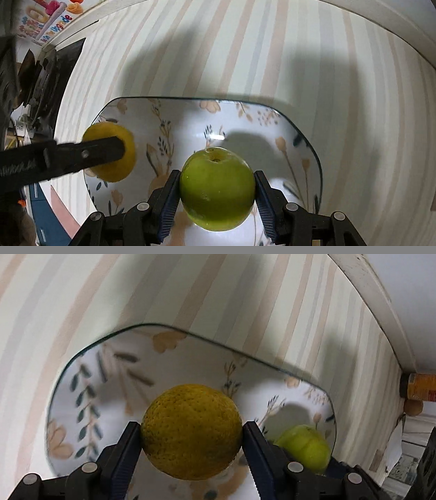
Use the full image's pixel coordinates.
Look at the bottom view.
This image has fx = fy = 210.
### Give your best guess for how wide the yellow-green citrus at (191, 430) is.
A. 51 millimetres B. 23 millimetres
A. 51 millimetres

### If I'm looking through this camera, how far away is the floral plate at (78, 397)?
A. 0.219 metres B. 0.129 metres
B. 0.129 metres

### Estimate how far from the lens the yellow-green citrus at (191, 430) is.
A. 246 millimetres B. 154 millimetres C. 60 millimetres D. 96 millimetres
D. 96 millimetres

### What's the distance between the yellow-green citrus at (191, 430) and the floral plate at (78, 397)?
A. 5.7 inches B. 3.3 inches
B. 3.3 inches

